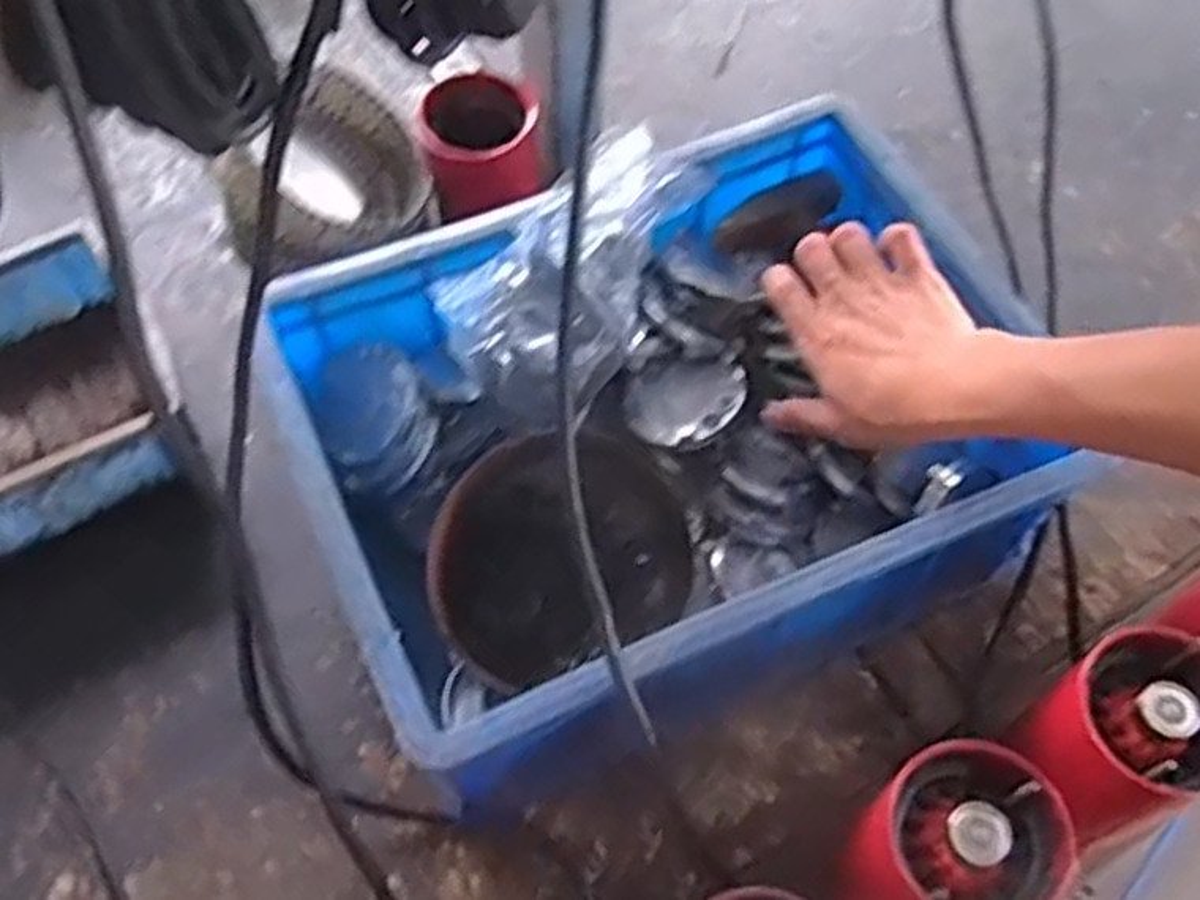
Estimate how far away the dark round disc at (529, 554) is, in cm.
64.3
